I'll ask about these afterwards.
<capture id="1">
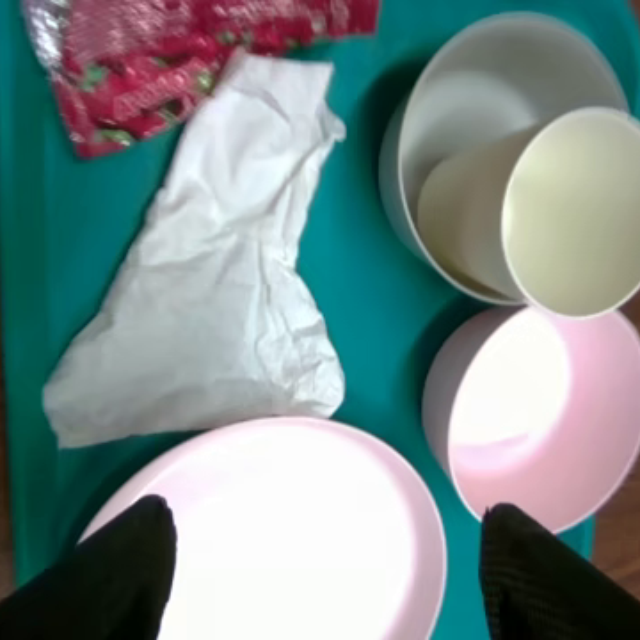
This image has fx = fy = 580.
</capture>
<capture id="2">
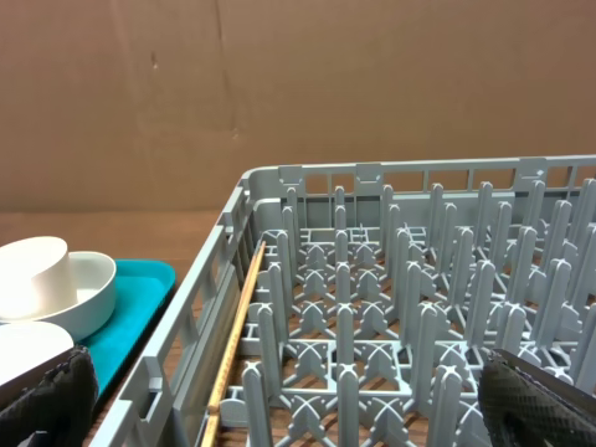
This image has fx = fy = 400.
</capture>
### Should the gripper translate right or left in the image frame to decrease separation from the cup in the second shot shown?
left

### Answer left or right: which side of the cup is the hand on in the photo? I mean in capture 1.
left

